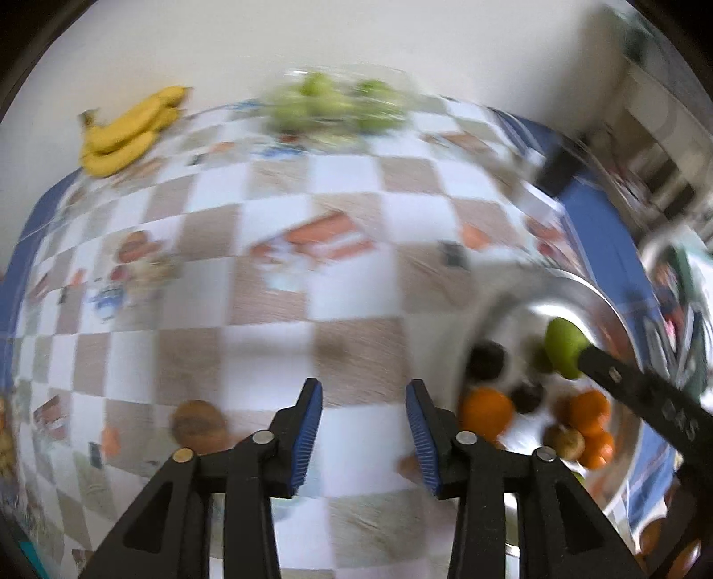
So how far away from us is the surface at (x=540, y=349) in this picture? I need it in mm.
194 mm
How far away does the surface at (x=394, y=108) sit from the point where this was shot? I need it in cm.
23.6 cm
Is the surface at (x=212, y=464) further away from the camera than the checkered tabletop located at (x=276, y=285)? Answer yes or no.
No
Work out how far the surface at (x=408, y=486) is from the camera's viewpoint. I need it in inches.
6.1 in
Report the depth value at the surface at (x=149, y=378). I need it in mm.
167 mm
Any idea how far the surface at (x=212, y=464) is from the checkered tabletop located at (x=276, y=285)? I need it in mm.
152 mm
